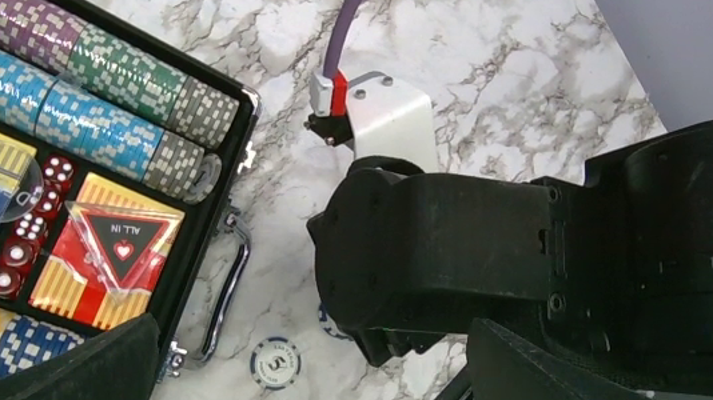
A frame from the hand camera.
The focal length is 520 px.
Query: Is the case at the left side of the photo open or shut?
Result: The case is open.
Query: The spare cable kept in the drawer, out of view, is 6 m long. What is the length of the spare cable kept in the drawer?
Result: The spare cable is 6 m long.
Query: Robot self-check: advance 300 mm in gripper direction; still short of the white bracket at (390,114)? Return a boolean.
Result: false
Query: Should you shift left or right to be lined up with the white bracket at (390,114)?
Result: right
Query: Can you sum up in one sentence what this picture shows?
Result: A black robotic arm or gripper is over a white marbled surface beside an open case of poker chips, red dice and playing cards.
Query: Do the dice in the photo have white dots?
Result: Yes, the red dice have white dots.
